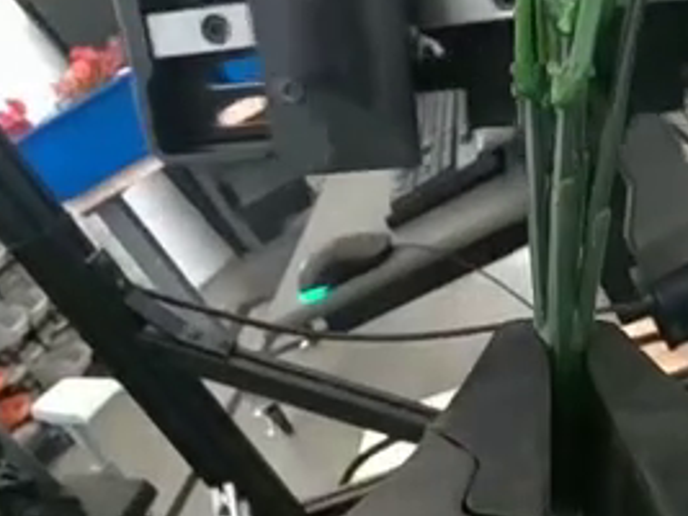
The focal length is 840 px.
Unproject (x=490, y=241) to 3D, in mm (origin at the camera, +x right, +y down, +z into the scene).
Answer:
(158, -18, 876)

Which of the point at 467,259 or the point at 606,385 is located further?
the point at 467,259

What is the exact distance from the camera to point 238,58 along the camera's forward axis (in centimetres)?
17.9

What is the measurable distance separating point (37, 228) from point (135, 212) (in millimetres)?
2036

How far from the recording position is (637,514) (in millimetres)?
66

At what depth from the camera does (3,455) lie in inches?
29.94

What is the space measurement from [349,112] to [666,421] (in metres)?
0.081

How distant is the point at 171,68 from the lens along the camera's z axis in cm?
18.1

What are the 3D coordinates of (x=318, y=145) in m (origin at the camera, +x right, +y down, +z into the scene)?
(-0.004, -0.019, 0.143)

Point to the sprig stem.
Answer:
(555, 60)

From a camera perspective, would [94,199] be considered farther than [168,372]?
Yes

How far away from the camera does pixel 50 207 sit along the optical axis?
0.550 metres

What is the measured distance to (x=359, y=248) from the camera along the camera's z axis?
95.4 centimetres

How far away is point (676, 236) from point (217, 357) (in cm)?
30.2

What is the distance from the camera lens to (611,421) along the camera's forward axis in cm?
7.6

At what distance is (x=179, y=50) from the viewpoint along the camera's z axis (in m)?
0.177

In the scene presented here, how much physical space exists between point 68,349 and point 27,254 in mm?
3334

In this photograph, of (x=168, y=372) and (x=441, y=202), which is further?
(x=441, y=202)
